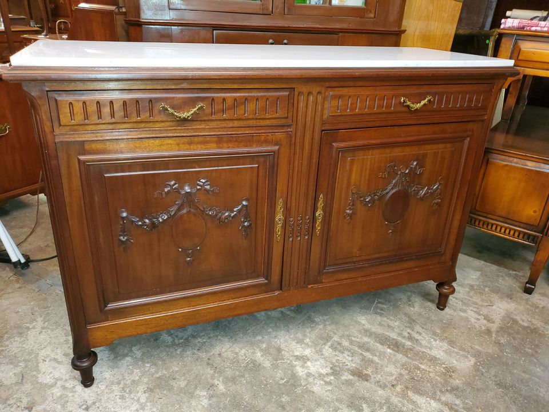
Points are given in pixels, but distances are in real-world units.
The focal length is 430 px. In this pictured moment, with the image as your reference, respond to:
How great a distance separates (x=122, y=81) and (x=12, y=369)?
1025 mm

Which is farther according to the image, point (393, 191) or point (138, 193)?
point (393, 191)

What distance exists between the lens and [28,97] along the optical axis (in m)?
1.00

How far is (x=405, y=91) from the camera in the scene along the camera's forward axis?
1334mm

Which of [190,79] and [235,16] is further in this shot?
[235,16]

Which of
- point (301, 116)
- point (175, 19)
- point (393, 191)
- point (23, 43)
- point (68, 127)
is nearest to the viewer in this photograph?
point (68, 127)

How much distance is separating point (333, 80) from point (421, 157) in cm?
45

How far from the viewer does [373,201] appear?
1466mm

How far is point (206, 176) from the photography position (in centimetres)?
122

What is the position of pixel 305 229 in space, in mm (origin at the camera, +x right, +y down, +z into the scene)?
(101, 78, 1420)

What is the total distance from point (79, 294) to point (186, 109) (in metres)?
0.61

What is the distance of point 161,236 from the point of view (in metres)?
1.25

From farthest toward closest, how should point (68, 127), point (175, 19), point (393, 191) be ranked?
1. point (175, 19)
2. point (393, 191)
3. point (68, 127)

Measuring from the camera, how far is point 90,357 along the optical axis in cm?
131

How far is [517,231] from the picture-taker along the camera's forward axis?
1917mm

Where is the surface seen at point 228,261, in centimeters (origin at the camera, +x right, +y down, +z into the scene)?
(-15, 18, 137)

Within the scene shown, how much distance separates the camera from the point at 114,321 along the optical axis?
1.29m

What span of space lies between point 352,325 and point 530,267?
1.09m

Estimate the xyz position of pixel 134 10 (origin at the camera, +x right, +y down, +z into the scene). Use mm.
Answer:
(-621, -870, 1906)

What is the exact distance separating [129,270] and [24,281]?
88cm

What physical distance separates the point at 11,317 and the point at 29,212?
37.9 inches

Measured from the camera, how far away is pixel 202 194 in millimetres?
1241

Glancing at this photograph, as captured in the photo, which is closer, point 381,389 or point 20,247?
point 381,389
